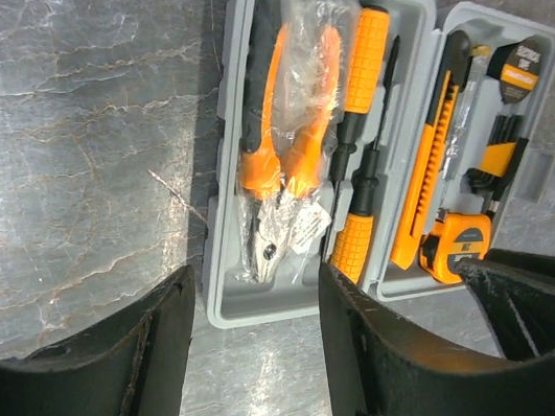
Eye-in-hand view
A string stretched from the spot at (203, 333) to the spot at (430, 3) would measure 9.4in.
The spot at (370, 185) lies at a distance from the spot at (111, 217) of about 6.1in.
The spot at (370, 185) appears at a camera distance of 10.2in.
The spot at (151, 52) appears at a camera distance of 7.7in.
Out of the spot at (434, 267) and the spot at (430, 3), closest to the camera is the spot at (430, 3).
